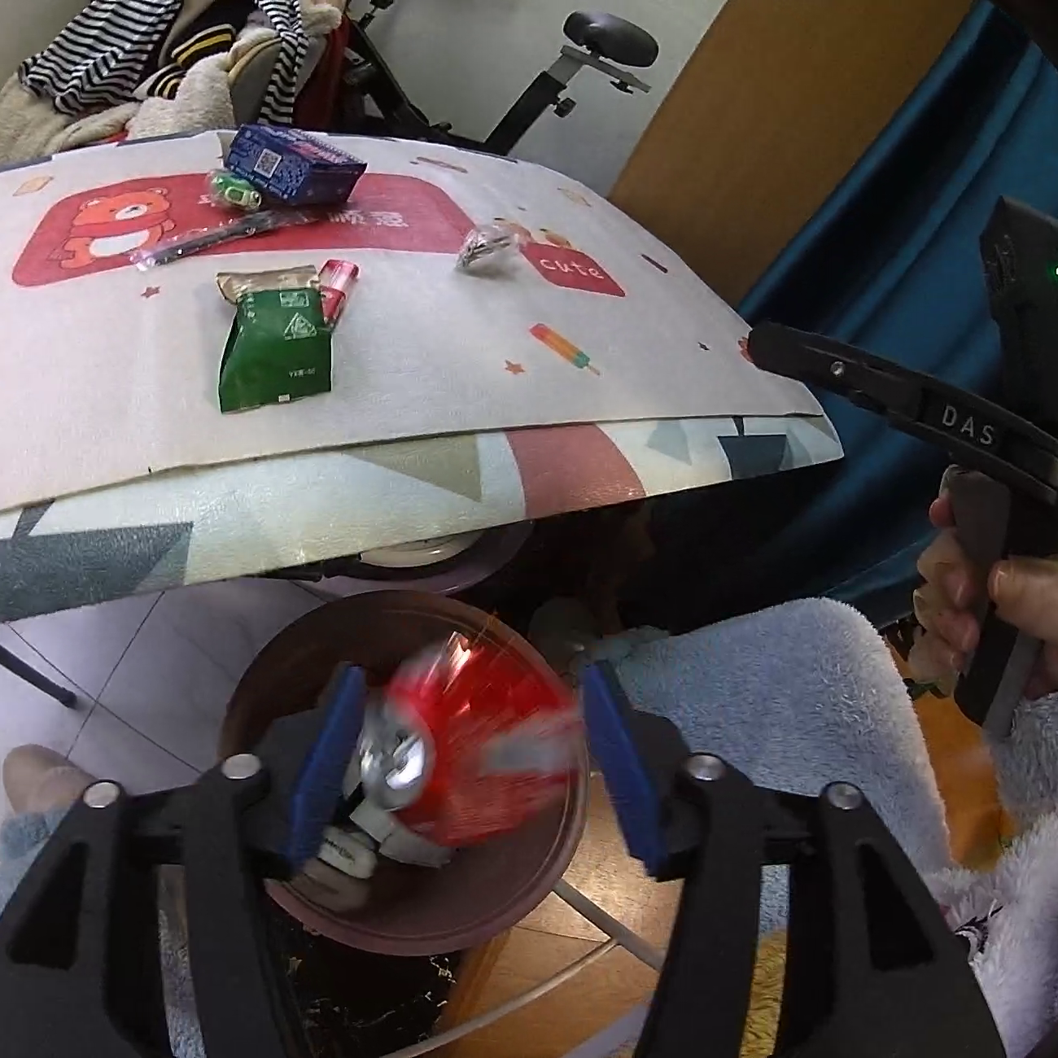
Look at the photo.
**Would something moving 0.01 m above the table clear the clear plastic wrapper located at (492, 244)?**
No

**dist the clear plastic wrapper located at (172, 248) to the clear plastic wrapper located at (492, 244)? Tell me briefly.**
Roughly 0.225 m.

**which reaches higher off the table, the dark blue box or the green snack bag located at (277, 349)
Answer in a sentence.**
It's the dark blue box.

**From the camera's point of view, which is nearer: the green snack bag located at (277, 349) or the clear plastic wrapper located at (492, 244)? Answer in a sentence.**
The green snack bag is nearer the lens.

